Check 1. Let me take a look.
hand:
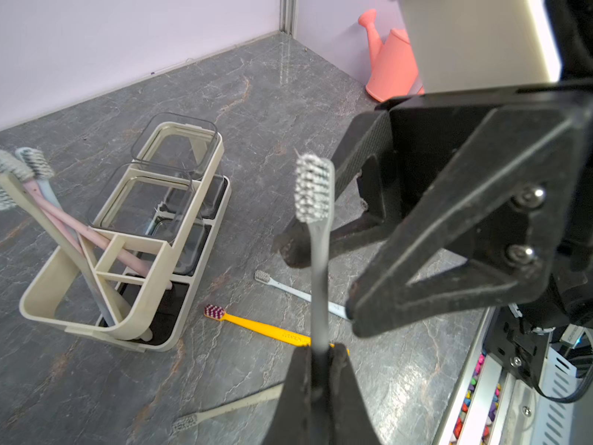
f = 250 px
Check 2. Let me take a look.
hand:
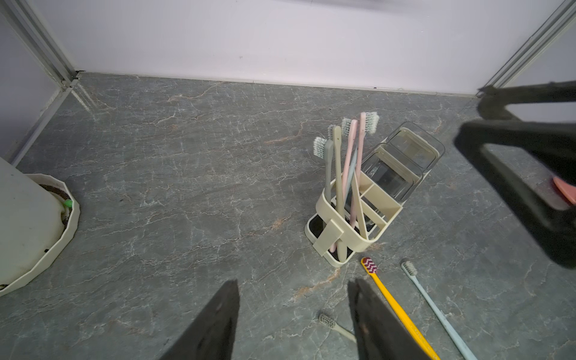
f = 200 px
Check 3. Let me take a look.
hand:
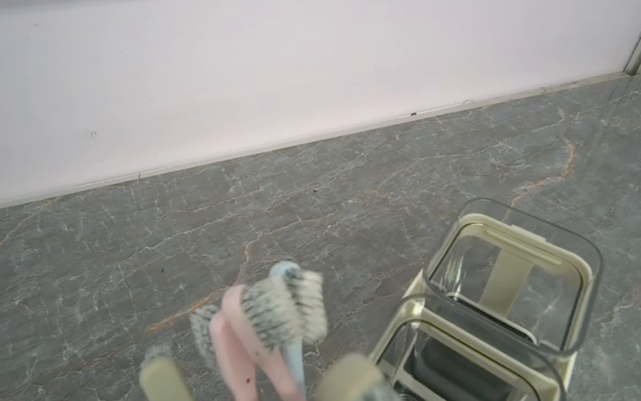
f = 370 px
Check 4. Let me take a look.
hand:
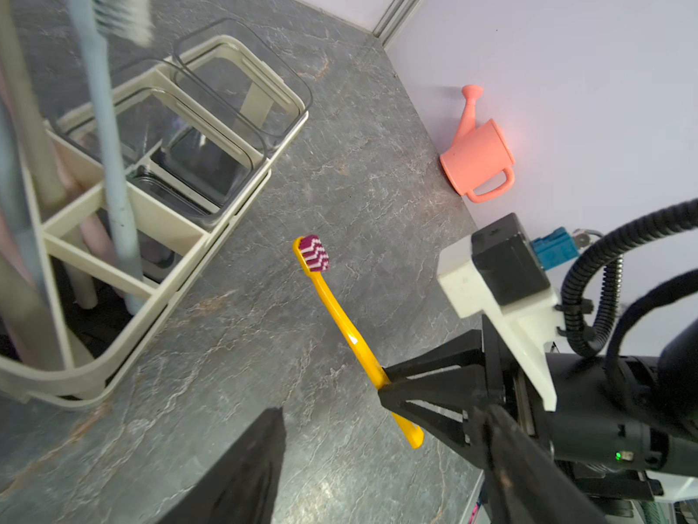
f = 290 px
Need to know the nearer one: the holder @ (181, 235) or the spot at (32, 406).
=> The holder @ (181, 235)
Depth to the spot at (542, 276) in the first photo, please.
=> Around 7.6cm
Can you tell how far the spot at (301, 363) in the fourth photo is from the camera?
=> Around 27.0cm
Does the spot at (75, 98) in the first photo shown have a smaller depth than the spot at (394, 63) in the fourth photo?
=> Yes
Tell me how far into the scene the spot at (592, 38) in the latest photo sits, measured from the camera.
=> Around 45.3cm
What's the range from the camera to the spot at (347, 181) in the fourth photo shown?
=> Around 40.0cm
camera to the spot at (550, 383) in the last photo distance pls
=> Around 13.2cm
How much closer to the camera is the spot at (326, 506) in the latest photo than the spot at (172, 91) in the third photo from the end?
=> 22.6cm
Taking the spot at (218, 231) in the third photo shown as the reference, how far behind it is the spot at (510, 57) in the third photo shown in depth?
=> Around 15.8cm
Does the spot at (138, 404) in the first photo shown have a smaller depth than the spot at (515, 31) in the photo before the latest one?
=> Yes
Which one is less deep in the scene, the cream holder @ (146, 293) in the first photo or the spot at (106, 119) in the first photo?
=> The cream holder @ (146, 293) in the first photo
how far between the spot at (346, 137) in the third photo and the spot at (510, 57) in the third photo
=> Around 26.7cm
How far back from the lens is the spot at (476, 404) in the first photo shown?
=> Around 29.0cm
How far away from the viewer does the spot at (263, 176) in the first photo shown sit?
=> Around 42.3cm
